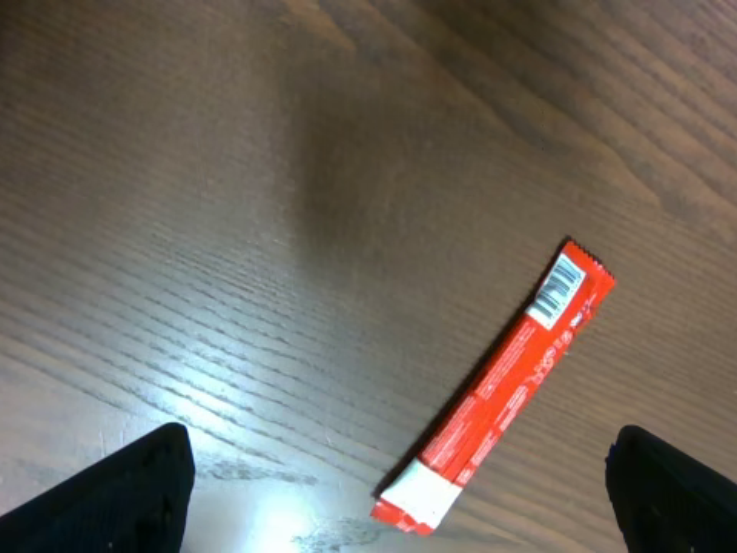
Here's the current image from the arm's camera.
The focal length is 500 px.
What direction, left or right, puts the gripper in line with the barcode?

right

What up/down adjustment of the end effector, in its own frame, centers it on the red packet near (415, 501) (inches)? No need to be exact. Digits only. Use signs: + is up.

-5

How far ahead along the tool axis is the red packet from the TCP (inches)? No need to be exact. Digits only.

4

